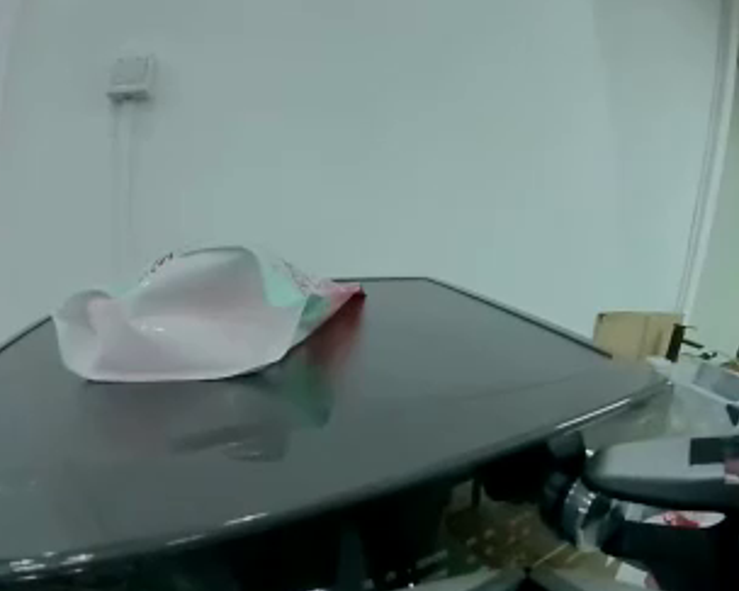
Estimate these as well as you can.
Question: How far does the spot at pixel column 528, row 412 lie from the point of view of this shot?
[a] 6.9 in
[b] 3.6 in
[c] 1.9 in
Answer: a

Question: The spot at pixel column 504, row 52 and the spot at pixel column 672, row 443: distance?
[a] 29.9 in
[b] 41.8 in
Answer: b

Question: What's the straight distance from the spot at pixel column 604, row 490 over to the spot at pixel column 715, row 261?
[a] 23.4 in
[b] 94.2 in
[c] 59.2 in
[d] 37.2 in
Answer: b

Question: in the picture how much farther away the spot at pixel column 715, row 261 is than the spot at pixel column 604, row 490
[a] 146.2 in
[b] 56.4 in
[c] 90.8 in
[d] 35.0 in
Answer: b

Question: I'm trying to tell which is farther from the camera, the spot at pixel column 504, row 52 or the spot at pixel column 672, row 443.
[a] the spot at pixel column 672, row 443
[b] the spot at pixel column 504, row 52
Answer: b

